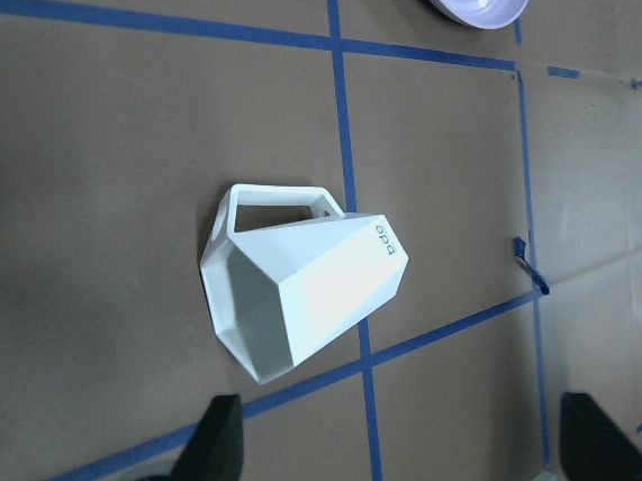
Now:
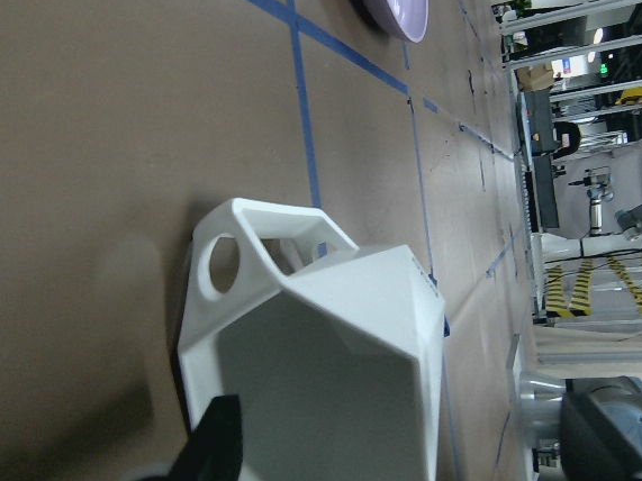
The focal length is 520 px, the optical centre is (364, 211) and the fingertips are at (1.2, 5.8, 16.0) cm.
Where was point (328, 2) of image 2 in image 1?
[388, 17]
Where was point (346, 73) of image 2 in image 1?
[406, 71]
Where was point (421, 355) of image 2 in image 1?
[279, 284]
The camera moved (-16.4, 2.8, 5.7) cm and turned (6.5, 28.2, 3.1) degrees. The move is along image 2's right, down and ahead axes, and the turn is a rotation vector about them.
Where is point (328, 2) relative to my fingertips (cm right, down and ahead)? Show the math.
Match in image 1: (388, 17)
Lens distortion: small
With the camera's turn undone = (388, 17) rotated by (-6.5, -28.2, -3.1) degrees = (109, 72)
Parallax in x = 109 - 328 = -219 px
Pixels from centre = 109 - 364 = -255 px
Depth = (focal length * move right - pixels from centre * move ahead) / parallax = (520 * (-16.4) - (-255) * 5.7) / (-219) = (-8528 - (-1453.5)) / (-219) = -7074.5 / (-219) = 32.3 cm
Right of the camera = (x - centre x) * depth / focal length = (328 - 364) * 32.3 / 520 = -2.2 cm
Down from the camera = (y - centre y) * depth / focal length = (2 - 211) * 32.3 / 520 = -13.0 cm
Offset = (right, down, depth) - fingertips = (-2.2, -13.0, 32.3) - (1.2, 5.8, 16.0) = (-3.4, -18.8, 16.3) cm
If I closed now, would that point be between the fingertips? no
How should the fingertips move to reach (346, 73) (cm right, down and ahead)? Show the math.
Match in image 1: (406, 71)
Lens distortion: small
With the camera's turn undone = (406, 71) rotated by (-6.5, -28.2, -3.1) degrees = (132, 129)
Parallax in x = 132 - 346 = -214 px
Pixels from centre = 132 - 364 = -232 px
Depth = (focal length * move right - pixels from centre * move ahead) / parallax = (520 * (-16.4) - (-232) * 5.7) / (-214) = (-8528 - (-1322.4)) / (-214) = -7205.6 / (-214) = 33.7 cm
Right of the camera = (x - centre x) * depth / focal length = (346 - 364) * 33.7 / 520 = -1.2 cm
Down from the camera = (y - centre y) * depth / focal length = (73 - 211) * 33.7 / 520 = -8.9 cm
Offset = (right, down, depth) - fingertips = (-1.2, -8.9, 33.7) - (1.2, 5.8, 16.0) = (-2.4, -14.7, 17.7) cm
If I closed now, would that point be between the fingertips? no
